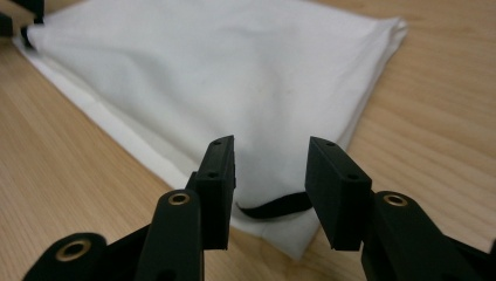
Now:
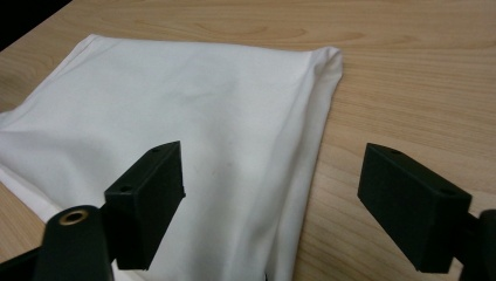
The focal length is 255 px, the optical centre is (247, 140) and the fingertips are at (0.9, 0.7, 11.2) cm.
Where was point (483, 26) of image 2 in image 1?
out of view
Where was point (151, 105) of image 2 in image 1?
[210, 32]
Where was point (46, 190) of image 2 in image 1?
[96, 84]
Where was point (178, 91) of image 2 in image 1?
[238, 25]
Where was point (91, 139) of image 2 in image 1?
[145, 51]
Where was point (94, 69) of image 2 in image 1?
out of view
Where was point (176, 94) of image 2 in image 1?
[236, 27]
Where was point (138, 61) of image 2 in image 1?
out of view
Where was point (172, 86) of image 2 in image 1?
[234, 18]
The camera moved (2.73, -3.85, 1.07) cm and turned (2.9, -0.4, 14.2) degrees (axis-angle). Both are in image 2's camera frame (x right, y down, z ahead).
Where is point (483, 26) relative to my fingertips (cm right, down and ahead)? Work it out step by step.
Match in image 1: out of view, so can't triangulate
Depth ≈ 17.6 cm
Right of the camera = (x - centre x) * depth / focal length = (483 - 247) * 17.6 / 255 = 16.3 cm
Down from the camera = (y - centre y) * depth / focal length = (26 - 140) * 17.6 / 255 = -7.9 cm
Offset = (right, down, depth) - fingertips = (16.3, -7.9, 17.6) - (0.9, 0.7, 11.2) = (15.4, -8.6, 6.4) cm
If I closed now, would that point be between the fingertips? no
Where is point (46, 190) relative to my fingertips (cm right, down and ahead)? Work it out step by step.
Match in image 1: (96, 84)
Lens distortion: small
Without the rotation = (96, 84) rotated by (-2.9, 0.4, -14.2) degrees = (92, 135)
Shift in y = 135 - 190 = -55 px
Pixels from centre = 135 - 140 = -5 px
Depth = (focal length * move down - pixels from centre * move ahead) / shift = (255 * (-3.85) - (-5) * 1.07) / (-55) = (-981.75 - (-5.35)) / (-55) = -976.4 / (-55) = 17.8 cm
Right of the camera ≈ -14.2 cm
Down from the camera ≈ 3.5 cm
Offset = (right, down, depth) - fingertips = (-14.2, 3.5, 17.8) - (0.9, 0.7, 11.2) = (-15.1, 2.8, 6.6) cm
If I closed now, would that point be between the fingertips? no
